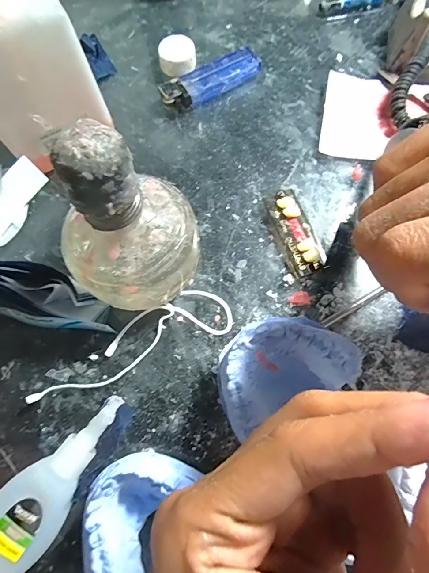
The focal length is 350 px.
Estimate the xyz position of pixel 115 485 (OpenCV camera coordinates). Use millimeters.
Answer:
(-48, 96, 170)

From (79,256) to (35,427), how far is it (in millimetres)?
101

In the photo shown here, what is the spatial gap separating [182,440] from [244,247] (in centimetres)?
12.2

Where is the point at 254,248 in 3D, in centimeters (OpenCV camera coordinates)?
(2.6, -2.5, 23.1)

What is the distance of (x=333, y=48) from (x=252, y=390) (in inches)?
11.15

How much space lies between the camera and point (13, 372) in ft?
0.684

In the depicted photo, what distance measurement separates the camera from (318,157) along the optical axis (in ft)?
0.835

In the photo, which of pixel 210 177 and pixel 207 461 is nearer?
pixel 207 461

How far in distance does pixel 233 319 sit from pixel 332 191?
0.115 m

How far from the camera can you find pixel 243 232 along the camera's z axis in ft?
0.773

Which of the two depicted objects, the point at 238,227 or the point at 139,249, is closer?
the point at 139,249

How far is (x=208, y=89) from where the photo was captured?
0.265 meters

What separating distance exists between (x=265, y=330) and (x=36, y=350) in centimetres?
14.0

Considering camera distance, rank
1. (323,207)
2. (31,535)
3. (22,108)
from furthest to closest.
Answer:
(323,207) → (22,108) → (31,535)

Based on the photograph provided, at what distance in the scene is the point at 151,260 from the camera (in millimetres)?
181

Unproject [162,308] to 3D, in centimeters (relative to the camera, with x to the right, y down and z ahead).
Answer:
(-3.2, 1.4, 21.4)

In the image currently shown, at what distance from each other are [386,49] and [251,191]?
173 mm

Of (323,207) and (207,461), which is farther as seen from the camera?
(323,207)

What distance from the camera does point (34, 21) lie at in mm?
175

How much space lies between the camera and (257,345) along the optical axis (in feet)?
0.590

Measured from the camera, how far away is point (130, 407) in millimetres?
200

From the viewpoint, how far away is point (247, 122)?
268mm

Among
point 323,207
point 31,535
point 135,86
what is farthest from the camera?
point 135,86
